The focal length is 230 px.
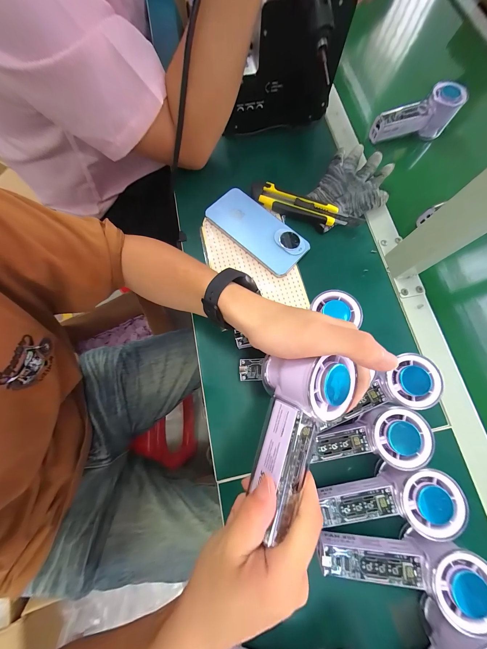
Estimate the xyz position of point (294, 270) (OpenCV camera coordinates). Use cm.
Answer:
(7.5, -8.0, 33.4)

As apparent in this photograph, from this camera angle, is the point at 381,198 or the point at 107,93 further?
the point at 381,198

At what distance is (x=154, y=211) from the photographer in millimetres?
501

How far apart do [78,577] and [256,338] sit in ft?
1.59

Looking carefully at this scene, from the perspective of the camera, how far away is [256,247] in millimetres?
338

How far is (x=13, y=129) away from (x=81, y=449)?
1.714ft

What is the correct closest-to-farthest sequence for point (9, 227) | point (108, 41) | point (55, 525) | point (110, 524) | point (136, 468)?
point (9, 227), point (108, 41), point (55, 525), point (110, 524), point (136, 468)

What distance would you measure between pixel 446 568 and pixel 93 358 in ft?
1.89

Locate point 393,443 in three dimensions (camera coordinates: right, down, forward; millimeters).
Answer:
(152, 121, 228)

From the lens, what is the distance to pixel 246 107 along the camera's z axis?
0.37 metres

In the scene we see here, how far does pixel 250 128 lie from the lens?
40.2 centimetres

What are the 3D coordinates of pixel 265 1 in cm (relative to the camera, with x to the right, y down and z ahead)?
(2.6, -38.6, 27.0)

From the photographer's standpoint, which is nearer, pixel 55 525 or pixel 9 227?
pixel 9 227

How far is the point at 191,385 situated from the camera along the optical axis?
1.726 ft

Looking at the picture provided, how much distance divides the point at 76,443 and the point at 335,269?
1.627ft

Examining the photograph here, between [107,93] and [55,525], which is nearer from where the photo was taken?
[107,93]

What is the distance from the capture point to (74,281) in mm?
269

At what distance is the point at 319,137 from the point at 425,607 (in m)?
0.68

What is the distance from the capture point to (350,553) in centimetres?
22.3

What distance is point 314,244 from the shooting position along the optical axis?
35.8 cm

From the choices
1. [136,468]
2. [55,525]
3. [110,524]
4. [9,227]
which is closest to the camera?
[9,227]

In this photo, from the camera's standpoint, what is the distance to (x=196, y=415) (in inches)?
37.74

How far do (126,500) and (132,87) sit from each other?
609mm
